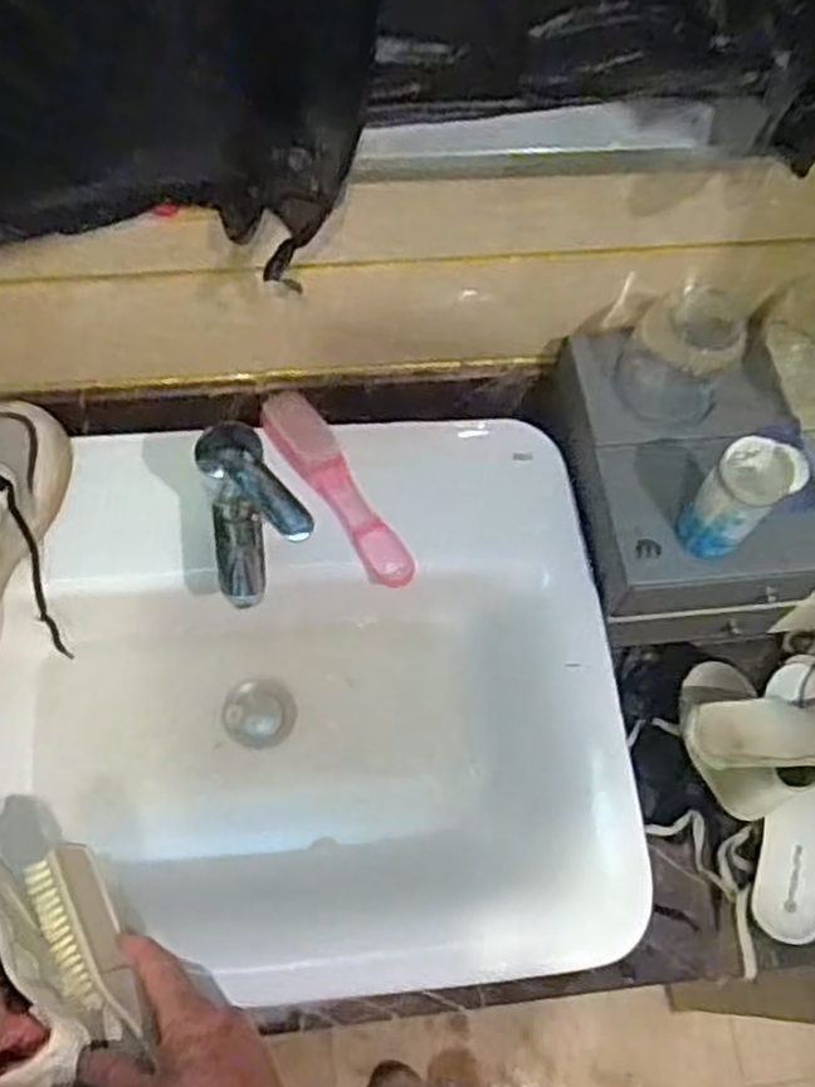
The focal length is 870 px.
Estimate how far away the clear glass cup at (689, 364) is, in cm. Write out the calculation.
Edge pixels: (719, 290), (637, 418)
Physical size ≈ 11.8 cm
Size in pixels = √((719 - 637)² + (418 - 290)²) = 152 px
Distance from the camera = focal length · physical size / size in pixels = 870 · 11.8 / 152 = 67.5 cm
